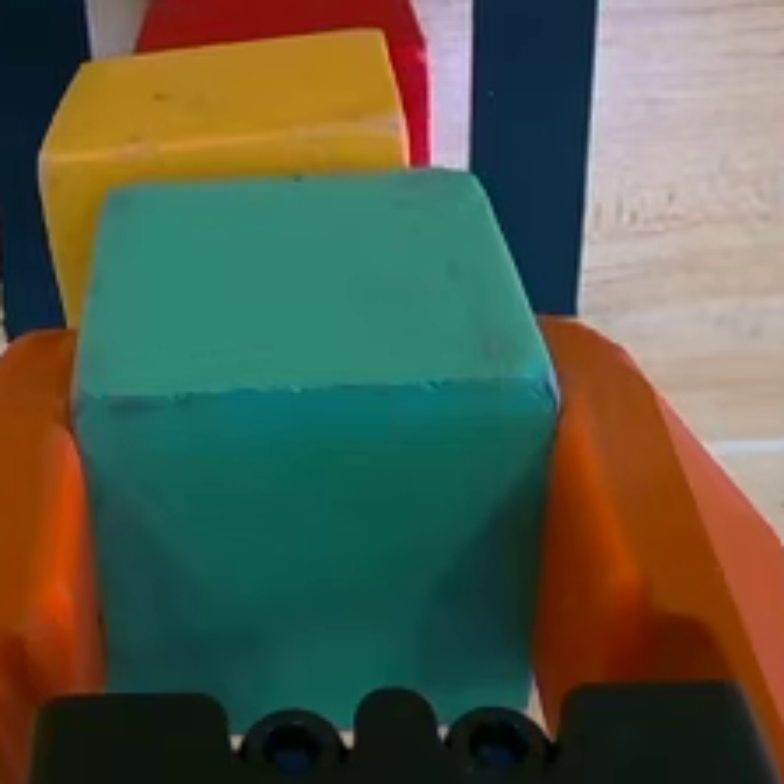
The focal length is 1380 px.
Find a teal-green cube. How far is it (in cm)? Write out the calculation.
Location: (309, 372)
Opposite edges: (87, 460), (552, 437)
Apparent size = sqrt((552 - 87)^2 + (460 - 437)^2) = 466 px
Actual size ≈ 4.0 cm
Depth = focal length * actual size / apparent size = 1380 * 4.0 / 466 = 11.8 cm
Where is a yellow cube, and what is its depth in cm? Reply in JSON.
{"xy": [285, 103], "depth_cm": 15.1}
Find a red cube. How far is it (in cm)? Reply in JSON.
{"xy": [201, 15], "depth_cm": 21.0}
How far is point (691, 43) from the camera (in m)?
0.22
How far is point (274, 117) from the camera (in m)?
0.15
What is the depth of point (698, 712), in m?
0.08
